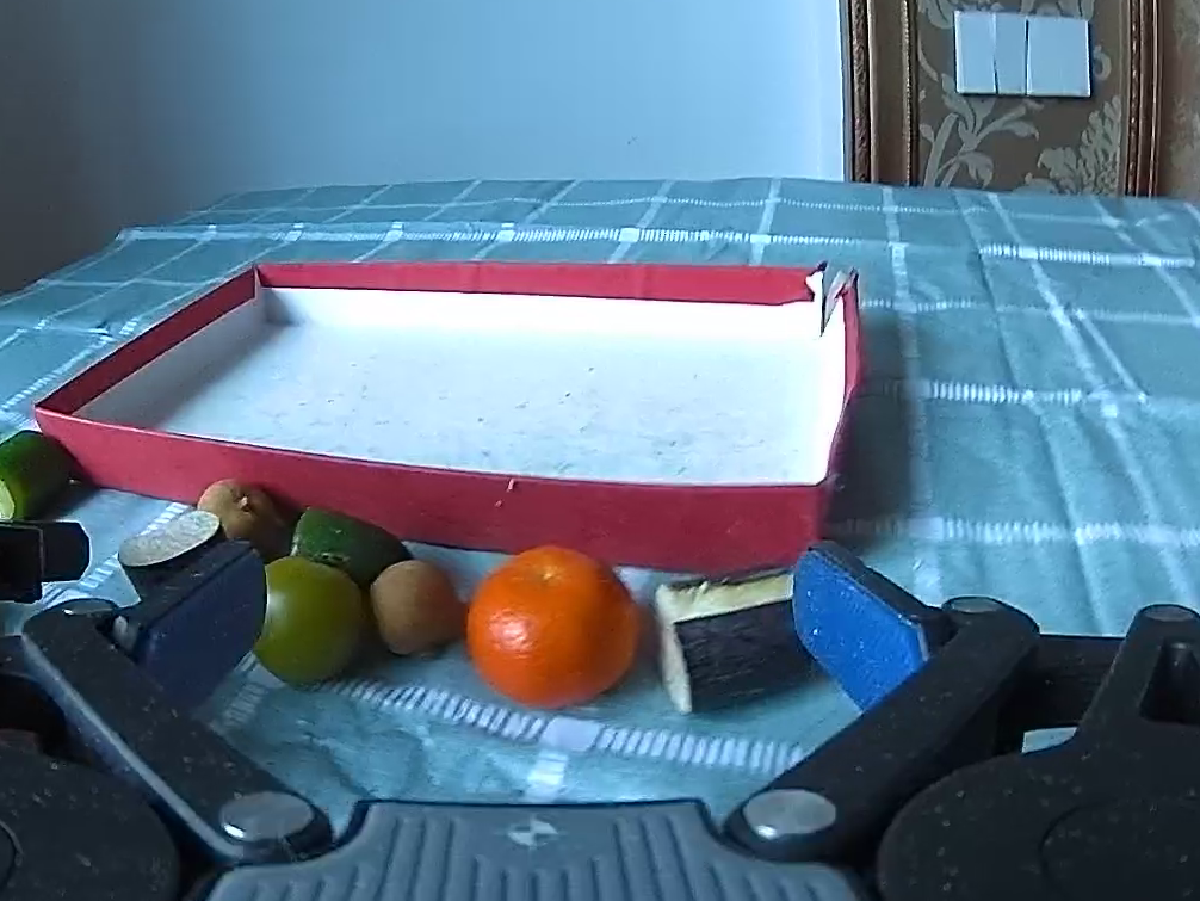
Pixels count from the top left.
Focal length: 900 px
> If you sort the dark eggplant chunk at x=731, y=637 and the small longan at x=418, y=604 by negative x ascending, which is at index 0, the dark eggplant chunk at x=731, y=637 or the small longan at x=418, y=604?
the dark eggplant chunk
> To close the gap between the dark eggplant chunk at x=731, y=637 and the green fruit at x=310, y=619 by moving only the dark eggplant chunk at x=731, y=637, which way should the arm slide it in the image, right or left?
left
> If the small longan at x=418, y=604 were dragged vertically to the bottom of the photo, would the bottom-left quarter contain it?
yes
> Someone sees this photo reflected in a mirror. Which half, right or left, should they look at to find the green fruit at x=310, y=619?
right
